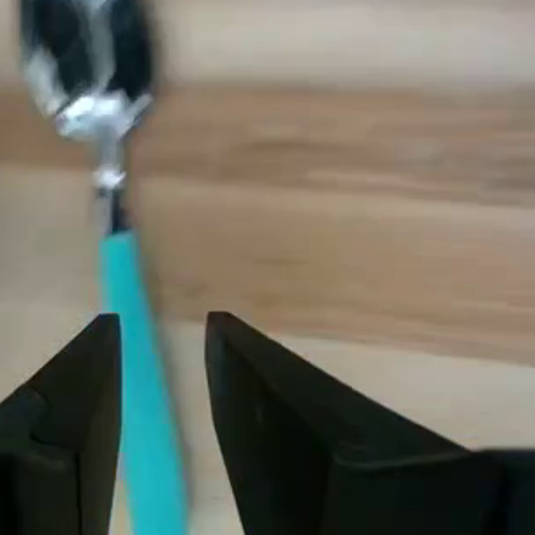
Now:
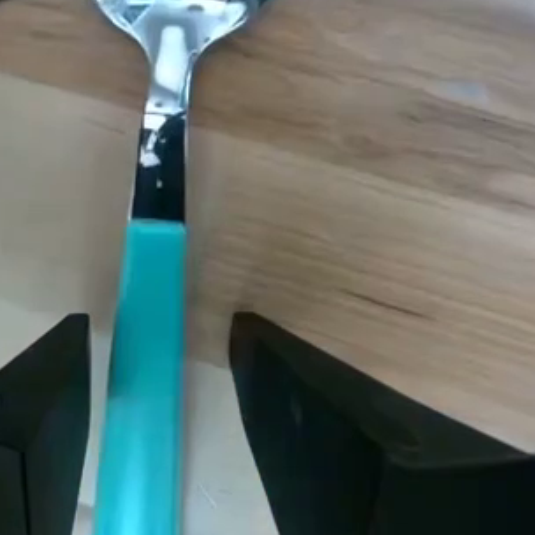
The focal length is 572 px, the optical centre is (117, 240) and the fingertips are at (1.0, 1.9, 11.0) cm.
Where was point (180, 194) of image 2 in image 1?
[132, 218]
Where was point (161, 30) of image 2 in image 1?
[96, 133]
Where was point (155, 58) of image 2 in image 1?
[99, 149]
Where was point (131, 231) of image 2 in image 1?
[102, 247]
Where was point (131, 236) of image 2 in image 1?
[103, 251]
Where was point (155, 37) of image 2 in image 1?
[94, 137]
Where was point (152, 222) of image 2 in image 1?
[113, 237]
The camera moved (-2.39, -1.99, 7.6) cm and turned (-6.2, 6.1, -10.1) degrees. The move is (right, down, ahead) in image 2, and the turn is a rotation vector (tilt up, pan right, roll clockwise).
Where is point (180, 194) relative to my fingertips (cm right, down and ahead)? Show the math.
In image 1: (132, 218)
Lens distortion: small
With the camera's turn undone = (132, 218) rotated by (6.2, -6.1, 10.1) degrees = (80, 153)
Disparity in x = 80 - 180 = -100 px
Pixels from centre = 80 - 117 = -37 px
Depth = (focal length × move right - pixels from centre × move ahead) / disparity = (572 × (-2.39) - (-37) × 7.6) / (-100) = (-1367.08 - (-281.2)) / (-100) = -1085.88 / (-100) = 10.9 cm
Right of the camera = (x - centre x) × depth / focal length = (180 - 117) × 10.9 / 572 = 1.2 cm
Down from the camera = (y - centre y) × depth / focal length = (194 - 240) × 10.9 / 572 = -0.9 cm
From the fingertips = (right, down, depth) - fingertips = (1.2, -0.9, 10.9) - (1.0, 1.9, 11.0) = (0.2, -2.8, -0.1) cm
Between the fingers? no
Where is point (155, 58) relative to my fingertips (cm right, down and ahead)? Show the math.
In image 1: (99, 149)
Lens distortion: small
With the camera's turn undone = (99, 149) rotated by (6.2, -6.1, 10.1) degrees = (59, 76)
Disparity in x = 59 - 155 = -96 px
Pixels from centre = 59 - 117 = -58 px
Depth = (focal length × move right - pixels from centre × move ahead) / disparity = (572 × (-2.39) - (-58) × 7.6) / (-96) = (-1367.08 - (-440.8)) / (-96) = -926.28 / (-96) = 9.6 cm
Right of the camera = (x - centre x) × depth / focal length = (155 - 117) × 9.6 / 572 = 0.6 cm
Down from the camera = (y - centre y) × depth / focal length = (58 - 240) × 9.6 / 572 = -3.1 cm
From the fingertips = (right, down, depth) - fingertips = (0.6, -3.1, 9.6) - (1.0, 1.9, 11.0) = (-0.4, -5.0, -1.4) cm
Between the fingers? no
